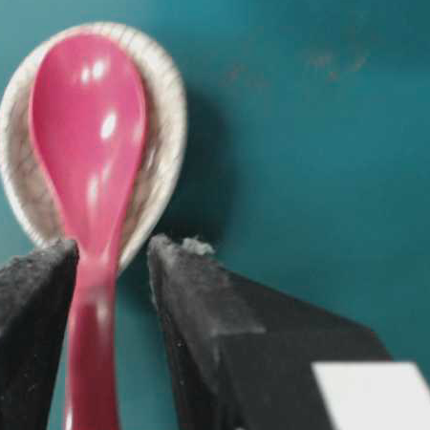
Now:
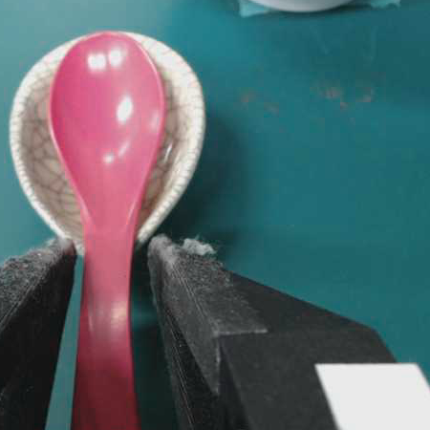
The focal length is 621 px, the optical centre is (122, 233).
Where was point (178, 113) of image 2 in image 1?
[160, 114]
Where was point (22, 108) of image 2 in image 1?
[7, 123]
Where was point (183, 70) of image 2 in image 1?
[164, 66]
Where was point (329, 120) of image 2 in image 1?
[317, 94]
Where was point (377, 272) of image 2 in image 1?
[361, 260]
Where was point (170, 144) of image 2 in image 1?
[154, 146]
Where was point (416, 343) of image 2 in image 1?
[395, 330]
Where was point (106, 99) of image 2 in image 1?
[88, 105]
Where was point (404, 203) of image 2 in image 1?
[390, 183]
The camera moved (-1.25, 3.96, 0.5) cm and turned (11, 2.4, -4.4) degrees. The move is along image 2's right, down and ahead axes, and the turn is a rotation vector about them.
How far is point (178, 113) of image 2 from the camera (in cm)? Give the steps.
In image 1: (160, 114)
Lens distortion: small
With the camera's turn undone = (160, 114) rotated by (-11, -2.4, 4.4) degrees = (138, 237)
Disparity in y = 237 - 113 = 124 px
Pixels from centre = 237 - 233 = 4 px
Depth = (focal length × move down - pixels from centre × move ahead) / disparity = (621 × 3.96 - 4 × 0.5) / 124 = (2459.16 - 2) / 124 = 2457.16 / 124 = 19.8 cm
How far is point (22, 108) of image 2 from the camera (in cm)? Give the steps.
In image 1: (7, 123)
Lens distortion: small
With the camera's turn undone = (7, 123) rotated by (-11, -2.4, 4.4) degrees = (-14, 233)
Disparity in y = 233 - 108 = 125 px
Pixels from centre = 233 - 233 = 0 px
Depth = (focal length × move down - pixels from centre × move ahead) / disparity = (621 × 3.96 - 0 × 0.5) / 125 = (2459.16 - 0) / 125 = 2459.16 / 125 = 19.7 cm
